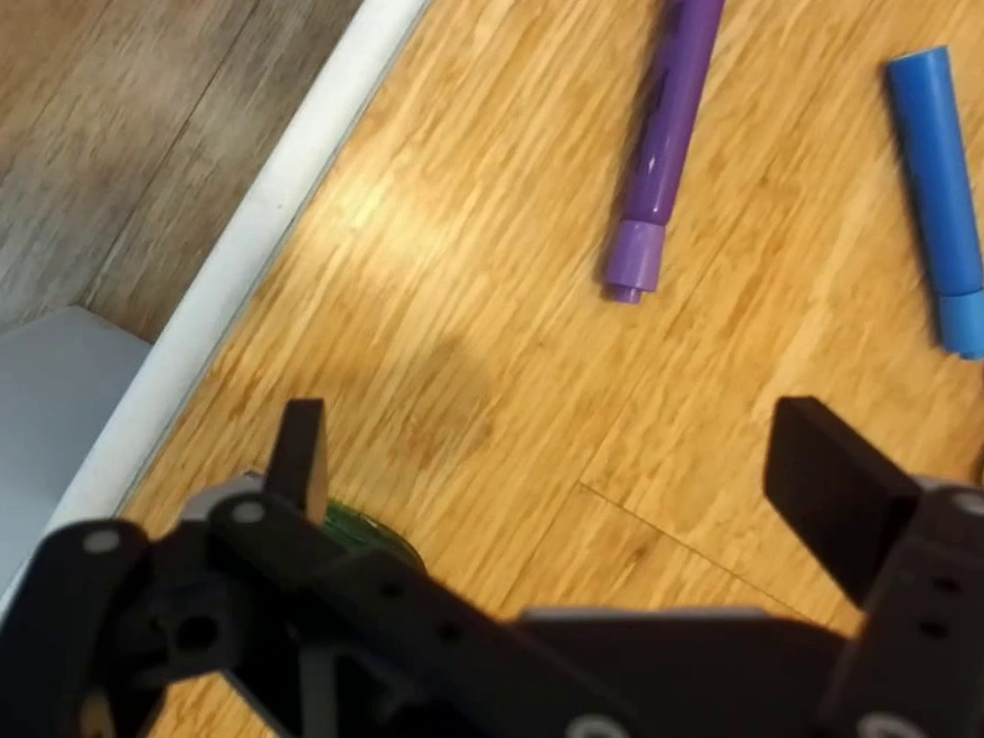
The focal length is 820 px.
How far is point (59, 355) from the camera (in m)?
0.713
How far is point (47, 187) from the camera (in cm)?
98.8
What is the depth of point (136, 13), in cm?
97.8
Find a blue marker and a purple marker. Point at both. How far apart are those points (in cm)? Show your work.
Blue marker: at (921, 86), depth ≈ 29.9 cm
Purple marker: at (653, 179), depth ≈ 28.1 cm
Difference across the image ≈ 11.0 cm
Depth difference = 29.9 - 28.1 = 1.8 cm
Distance = √(difference across the image² + depth difference²) = √(11.0² + 1.8²) = 11.1 cm
